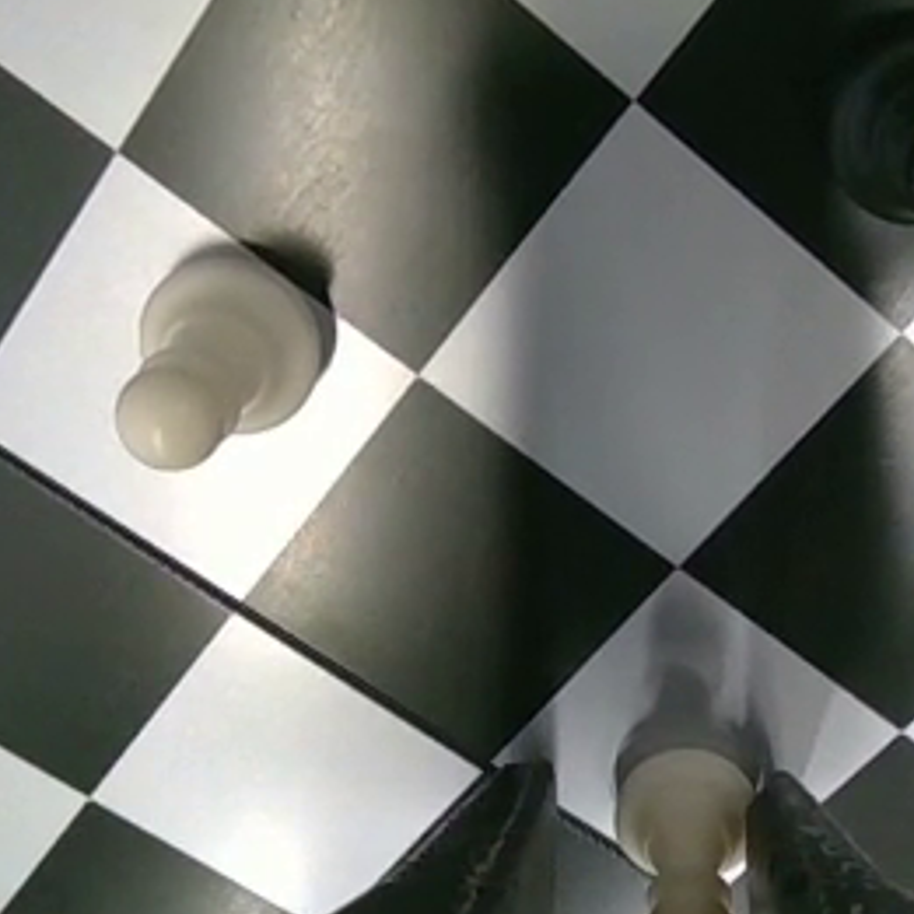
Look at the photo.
Prompt: Tapping the white pawn near (232,337) on its right edge sends it which way, toward the centre or away from the centre of the image?
Response: away from the centre

Prompt: For someone looking through this camera's viewfinder, is the white pawn near (232,337) on their left or right?
Response: left

